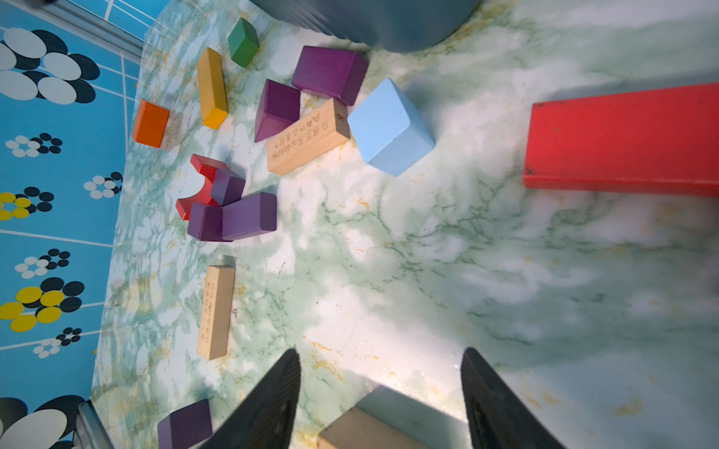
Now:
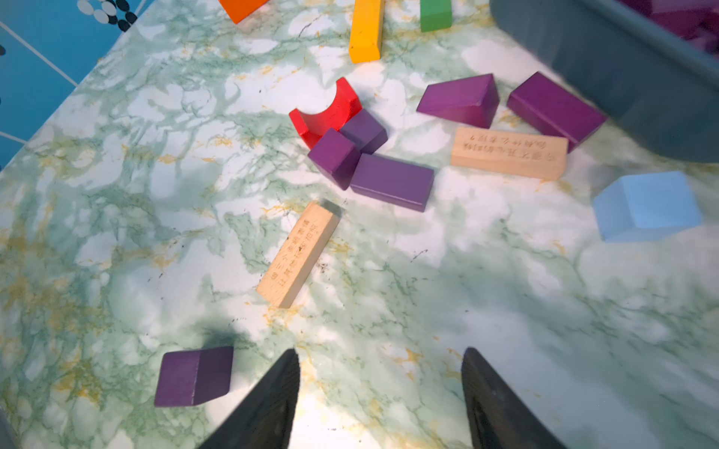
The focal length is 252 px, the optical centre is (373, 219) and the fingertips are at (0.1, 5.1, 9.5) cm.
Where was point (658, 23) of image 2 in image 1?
out of view
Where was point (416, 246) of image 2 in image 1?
[278, 262]
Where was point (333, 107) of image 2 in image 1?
[205, 179]
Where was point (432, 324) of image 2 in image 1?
[300, 326]
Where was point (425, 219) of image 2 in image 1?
[278, 235]
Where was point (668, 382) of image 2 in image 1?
[471, 295]
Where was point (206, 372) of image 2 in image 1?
[186, 424]
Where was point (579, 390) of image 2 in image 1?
[404, 338]
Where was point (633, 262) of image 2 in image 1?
[421, 184]
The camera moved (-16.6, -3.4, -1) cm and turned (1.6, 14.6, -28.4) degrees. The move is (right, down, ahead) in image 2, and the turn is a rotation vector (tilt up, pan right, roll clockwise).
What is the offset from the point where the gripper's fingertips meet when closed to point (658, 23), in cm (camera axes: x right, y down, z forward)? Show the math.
Match in image 1: out of view, so can't triangulate
Depth ≈ 16.4 cm
Right of the camera ≈ 18.7 cm
Down from the camera ≈ -12.0 cm
From the fingertips = (right, down, depth) - fingertips = (18.7, -12.0, 16.4) - (0.1, 5.1, 9.5) = (18.6, -17.1, 6.9) cm
If I closed now, would that point be between the fingertips? no
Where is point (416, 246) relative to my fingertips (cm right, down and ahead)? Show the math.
Match in image 1: (278, 262)
Lens distortion: small
With the camera's turn undone = (278, 262) rotated by (-1.6, -14.6, 28.4) degrees = (184, 200)
Parallax in x = 184 - 416 = -232 px
Pixels from centre = 184 - 373 = -189 px
Depth = (focal length · move right - pixels from centre · move ahead) / parallax = (252 · (-16.6) - (-189) · (-1)) / (-232) = (-4183.2 - 189) / (-232) = -4372.2 / (-232) = 18.8 cm
Right of the camera = (x - centre x) · depth / focal length = (416 - 373) · 18.8 / 252 = 3.2 cm
Down from the camera = (y - centre y) · depth / focal length = (246 - 219) · 18.8 / 252 = 2.0 cm
From the fingertips = (right, down, depth) - fingertips = (3.2, 2.0, 18.8) - (0.1, 5.1, 9.5) = (3.1, -3.1, 9.3) cm
If I closed now, would that point be between the fingertips? no
